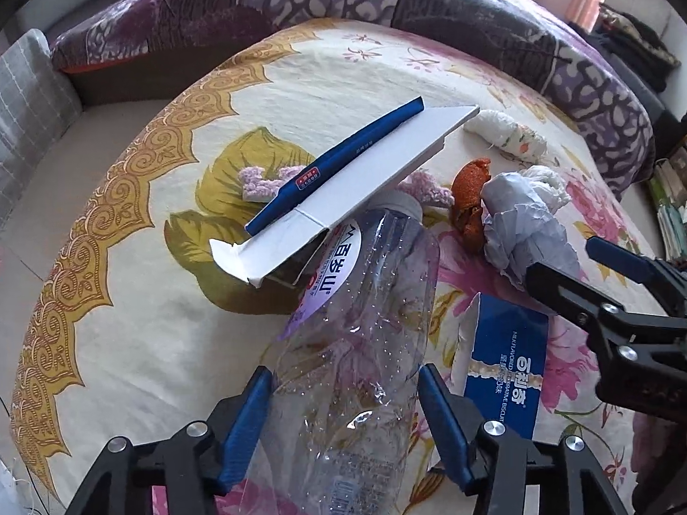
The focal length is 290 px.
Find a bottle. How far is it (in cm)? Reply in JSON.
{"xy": [326, 467], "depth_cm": 7.6}
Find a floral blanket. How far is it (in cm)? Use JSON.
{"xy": [139, 335], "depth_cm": 14.7}
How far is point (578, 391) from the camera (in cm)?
15.9
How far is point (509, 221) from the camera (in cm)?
14.5
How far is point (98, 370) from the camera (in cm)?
13.7
